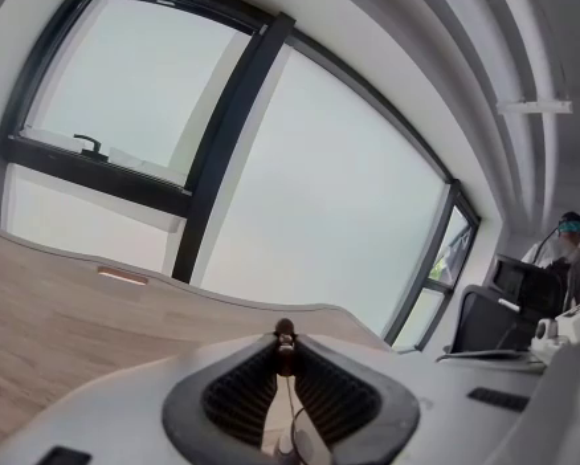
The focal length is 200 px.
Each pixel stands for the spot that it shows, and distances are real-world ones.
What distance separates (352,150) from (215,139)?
703 millimetres

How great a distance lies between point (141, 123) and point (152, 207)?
334 millimetres

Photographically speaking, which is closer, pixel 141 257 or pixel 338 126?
pixel 141 257

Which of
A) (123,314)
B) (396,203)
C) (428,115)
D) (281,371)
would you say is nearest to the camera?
(281,371)

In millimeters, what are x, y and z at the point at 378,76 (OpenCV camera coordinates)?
(441, -777, 807)

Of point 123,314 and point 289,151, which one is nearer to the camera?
point 123,314

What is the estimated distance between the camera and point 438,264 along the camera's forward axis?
1833 mm

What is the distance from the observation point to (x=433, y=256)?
1.434 m

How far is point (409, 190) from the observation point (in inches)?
49.45

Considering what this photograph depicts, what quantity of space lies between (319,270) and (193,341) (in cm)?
87.2

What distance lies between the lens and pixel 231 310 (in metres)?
0.418

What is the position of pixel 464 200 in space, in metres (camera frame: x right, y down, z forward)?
(1.627, -0.303, 1.531)

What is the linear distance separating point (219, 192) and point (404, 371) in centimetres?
83.3

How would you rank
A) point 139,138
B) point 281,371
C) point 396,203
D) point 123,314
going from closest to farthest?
point 281,371 → point 123,314 → point 139,138 → point 396,203

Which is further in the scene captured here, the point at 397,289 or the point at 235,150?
the point at 397,289

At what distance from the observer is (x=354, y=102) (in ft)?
3.085

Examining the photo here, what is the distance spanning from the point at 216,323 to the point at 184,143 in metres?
0.680

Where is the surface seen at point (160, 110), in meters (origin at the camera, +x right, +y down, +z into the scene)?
(-0.493, -0.474, 0.619)

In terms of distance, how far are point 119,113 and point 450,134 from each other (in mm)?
1639

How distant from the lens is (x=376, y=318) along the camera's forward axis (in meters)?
1.451

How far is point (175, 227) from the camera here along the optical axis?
706mm

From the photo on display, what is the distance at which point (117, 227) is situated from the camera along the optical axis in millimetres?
634

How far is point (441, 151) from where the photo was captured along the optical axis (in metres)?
1.152
